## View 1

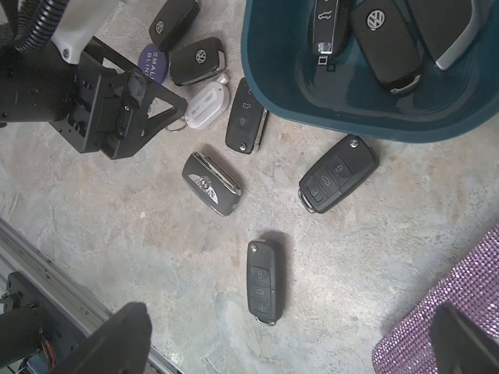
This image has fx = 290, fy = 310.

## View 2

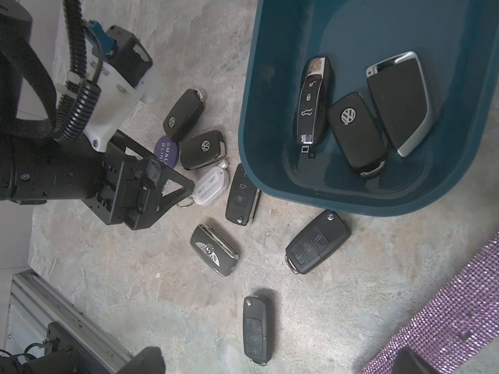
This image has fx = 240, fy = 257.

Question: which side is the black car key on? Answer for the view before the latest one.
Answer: Right.

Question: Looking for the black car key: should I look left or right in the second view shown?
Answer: Right.

